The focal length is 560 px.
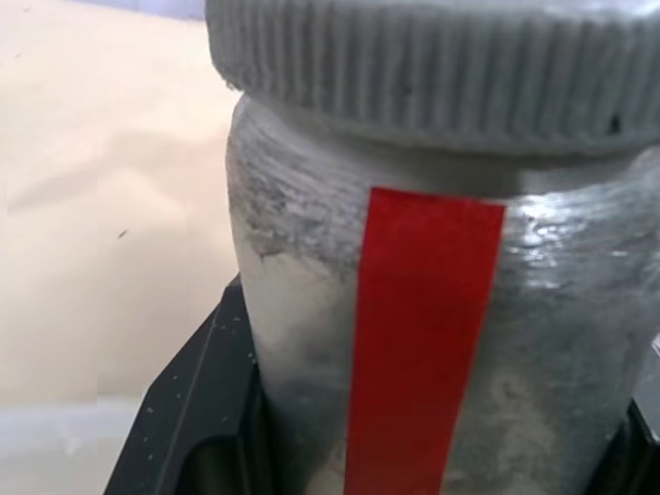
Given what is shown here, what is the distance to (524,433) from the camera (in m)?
0.054

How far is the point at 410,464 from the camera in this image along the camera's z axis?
5.6cm

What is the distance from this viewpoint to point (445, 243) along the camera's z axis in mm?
52

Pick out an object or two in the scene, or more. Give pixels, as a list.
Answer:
- red strip [417,363]

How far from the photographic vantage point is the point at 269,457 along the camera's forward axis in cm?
6.7

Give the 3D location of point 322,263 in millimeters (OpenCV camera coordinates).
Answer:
(-1, 2, 54)

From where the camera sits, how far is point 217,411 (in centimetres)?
6.1

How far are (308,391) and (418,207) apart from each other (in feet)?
0.072

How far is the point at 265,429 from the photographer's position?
6.5cm

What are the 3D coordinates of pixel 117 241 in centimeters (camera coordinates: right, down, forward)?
(-11.3, -0.3, 30.4)

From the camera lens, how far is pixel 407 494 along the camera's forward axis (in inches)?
2.30

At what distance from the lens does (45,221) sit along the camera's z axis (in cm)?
31.6

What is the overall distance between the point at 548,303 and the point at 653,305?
0.040ft
